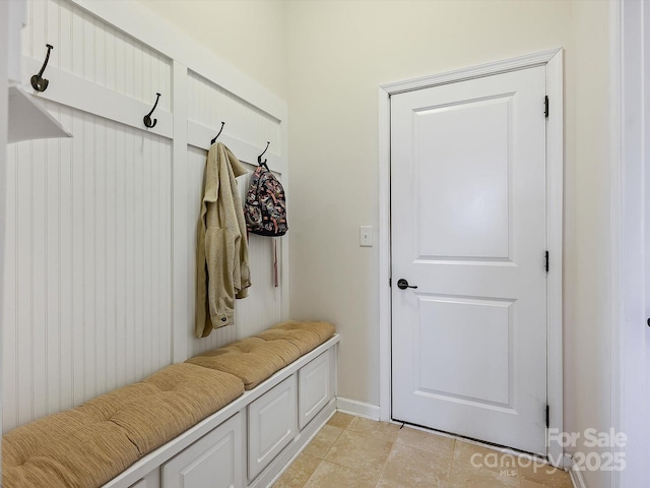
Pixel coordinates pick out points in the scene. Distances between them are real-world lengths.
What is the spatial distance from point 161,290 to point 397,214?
1355 mm

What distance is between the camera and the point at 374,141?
2145 millimetres

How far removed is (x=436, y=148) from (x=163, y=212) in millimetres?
1496

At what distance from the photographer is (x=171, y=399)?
1.21 meters

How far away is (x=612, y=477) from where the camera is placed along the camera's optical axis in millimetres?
1146

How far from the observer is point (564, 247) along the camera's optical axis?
1.72 meters

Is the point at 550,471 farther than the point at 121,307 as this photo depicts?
Yes

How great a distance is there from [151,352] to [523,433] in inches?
74.6

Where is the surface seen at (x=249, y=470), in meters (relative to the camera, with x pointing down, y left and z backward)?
(0.97, 0.32, -1.47)

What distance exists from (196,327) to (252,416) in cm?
49

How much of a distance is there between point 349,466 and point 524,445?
3.04ft

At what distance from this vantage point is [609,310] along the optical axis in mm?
1206

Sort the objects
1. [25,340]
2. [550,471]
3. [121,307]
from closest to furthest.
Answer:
[25,340], [121,307], [550,471]

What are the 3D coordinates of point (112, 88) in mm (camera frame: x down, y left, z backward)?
(-607, 833, -1350)

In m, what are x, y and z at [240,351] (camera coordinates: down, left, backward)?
(0.55, 0.43, -1.76)

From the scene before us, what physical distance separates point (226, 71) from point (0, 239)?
5.78ft

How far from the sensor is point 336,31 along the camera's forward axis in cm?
227

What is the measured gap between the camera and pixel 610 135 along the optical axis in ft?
3.91

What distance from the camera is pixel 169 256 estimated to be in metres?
1.57

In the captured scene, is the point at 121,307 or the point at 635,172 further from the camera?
the point at 121,307

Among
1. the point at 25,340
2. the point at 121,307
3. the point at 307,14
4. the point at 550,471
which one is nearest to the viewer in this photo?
the point at 25,340

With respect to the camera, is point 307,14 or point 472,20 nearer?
point 472,20

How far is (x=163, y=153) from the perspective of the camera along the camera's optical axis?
154 centimetres
